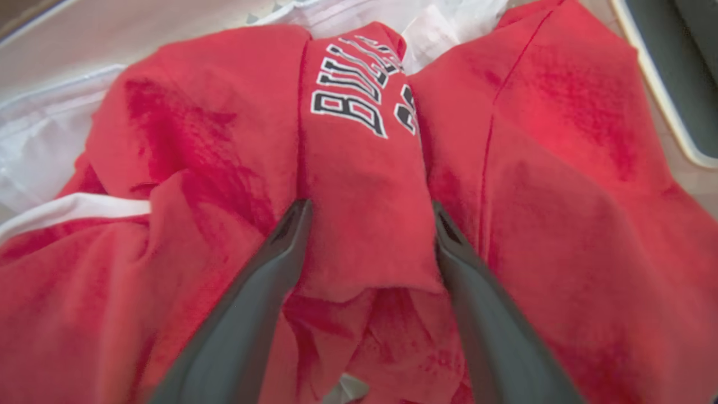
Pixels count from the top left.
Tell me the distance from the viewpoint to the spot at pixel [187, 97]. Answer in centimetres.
The depth is 9.0 cm.
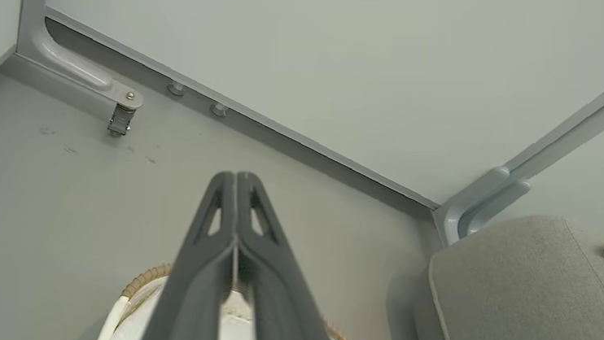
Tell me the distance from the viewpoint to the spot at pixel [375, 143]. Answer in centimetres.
The depth is 85.5 cm.
